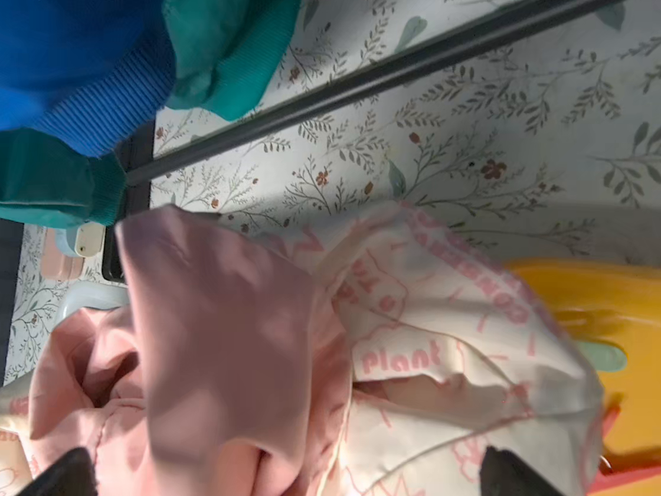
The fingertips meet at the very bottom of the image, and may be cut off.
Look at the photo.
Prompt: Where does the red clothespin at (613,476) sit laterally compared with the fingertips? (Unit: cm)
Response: 16.7 cm to the right

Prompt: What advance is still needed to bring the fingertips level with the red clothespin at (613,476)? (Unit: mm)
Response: 75 mm

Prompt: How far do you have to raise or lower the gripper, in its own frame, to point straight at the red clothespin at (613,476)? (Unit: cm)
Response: 10.7 cm down

